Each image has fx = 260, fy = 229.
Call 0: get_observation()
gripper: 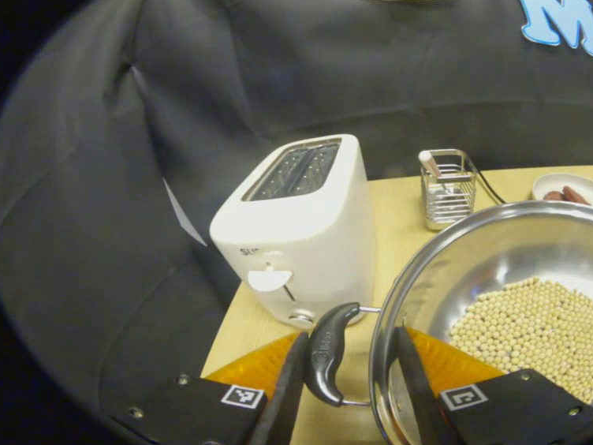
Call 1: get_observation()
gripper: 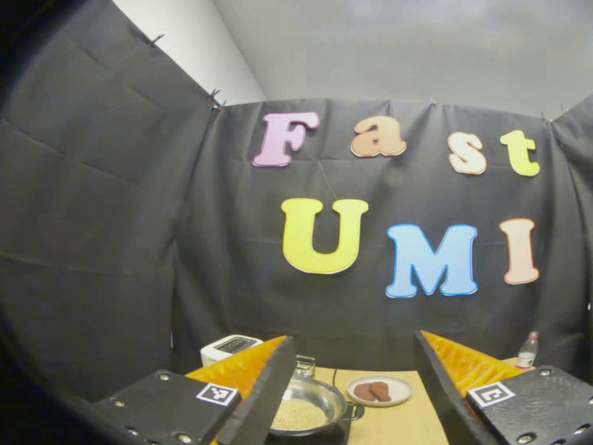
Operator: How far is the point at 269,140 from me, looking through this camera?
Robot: 122cm.
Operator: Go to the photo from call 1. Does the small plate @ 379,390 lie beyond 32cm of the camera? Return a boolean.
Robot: True
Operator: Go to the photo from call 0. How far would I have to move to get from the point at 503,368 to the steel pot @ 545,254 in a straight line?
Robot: 14cm.
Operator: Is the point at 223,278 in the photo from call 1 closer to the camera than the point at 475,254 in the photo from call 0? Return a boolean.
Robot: False
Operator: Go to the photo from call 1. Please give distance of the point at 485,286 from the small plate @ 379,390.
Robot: 64cm.
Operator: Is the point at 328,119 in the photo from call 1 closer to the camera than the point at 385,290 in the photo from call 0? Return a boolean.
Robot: False
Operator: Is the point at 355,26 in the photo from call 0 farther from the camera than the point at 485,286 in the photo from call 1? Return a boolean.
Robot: False
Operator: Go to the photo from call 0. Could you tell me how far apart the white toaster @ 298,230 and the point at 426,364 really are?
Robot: 13cm.
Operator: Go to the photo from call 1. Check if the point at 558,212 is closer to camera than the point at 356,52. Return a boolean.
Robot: True
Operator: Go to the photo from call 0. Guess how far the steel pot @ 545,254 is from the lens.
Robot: 16cm.
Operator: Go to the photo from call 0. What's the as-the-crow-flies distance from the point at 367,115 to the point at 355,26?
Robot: 23cm.
